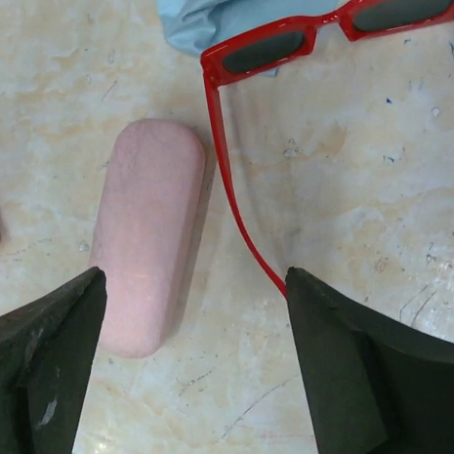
[request] Is the gripper lined up with the small light blue cloth at x=200, y=15 to within 0.6 in?
[reply] no
[request] I need the distance between the fingertips and the pink case at x=150, y=197. In inches, please. Roughly is fine.
[reply] about 4 in
[request] Ignoring left-right and up-down, how far ahead of the fingers along the gripper's axis is the small light blue cloth at x=200, y=15 (inches)? Roughly is fine.
[reply] about 7 in
